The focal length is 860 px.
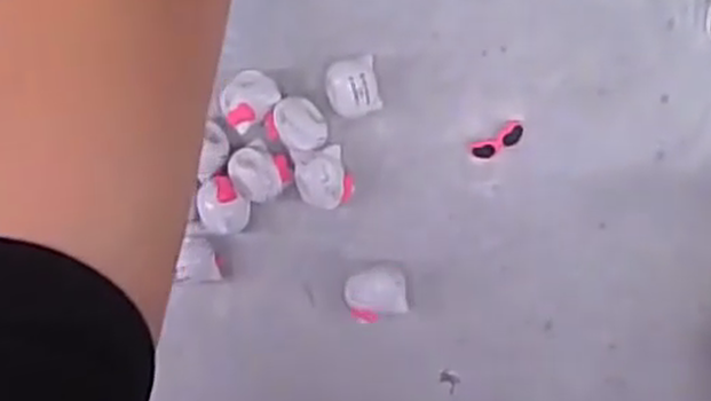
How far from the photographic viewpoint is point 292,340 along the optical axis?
0.388 m

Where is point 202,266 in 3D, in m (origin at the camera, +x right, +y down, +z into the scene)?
(-0.067, 0.029, 0.382)

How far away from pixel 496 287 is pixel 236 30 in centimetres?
16.0

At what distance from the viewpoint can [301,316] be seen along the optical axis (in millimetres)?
386

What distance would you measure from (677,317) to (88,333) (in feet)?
0.794

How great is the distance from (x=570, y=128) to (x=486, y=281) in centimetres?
7.4

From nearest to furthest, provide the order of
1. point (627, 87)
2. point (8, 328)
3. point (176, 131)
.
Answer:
point (8, 328)
point (176, 131)
point (627, 87)

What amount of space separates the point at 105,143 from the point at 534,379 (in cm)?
22.1

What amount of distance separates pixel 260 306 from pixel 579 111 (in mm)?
165

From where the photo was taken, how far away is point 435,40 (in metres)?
0.370

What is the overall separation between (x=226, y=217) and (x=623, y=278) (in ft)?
0.559

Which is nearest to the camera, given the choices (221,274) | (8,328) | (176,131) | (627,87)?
(8,328)

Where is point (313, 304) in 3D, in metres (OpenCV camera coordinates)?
(-0.019, 0.046, 0.385)

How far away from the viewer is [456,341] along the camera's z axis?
36.8 centimetres

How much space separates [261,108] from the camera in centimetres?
37.2

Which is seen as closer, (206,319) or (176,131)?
(176,131)

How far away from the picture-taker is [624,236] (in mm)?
354

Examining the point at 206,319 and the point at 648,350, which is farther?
the point at 206,319

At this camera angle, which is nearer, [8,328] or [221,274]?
[8,328]

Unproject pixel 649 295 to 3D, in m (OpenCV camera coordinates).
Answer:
(0.122, 0.039, 0.353)

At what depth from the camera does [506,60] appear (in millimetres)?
364

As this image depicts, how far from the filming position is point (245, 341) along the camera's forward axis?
39.3 centimetres

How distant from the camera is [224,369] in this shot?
1.294ft
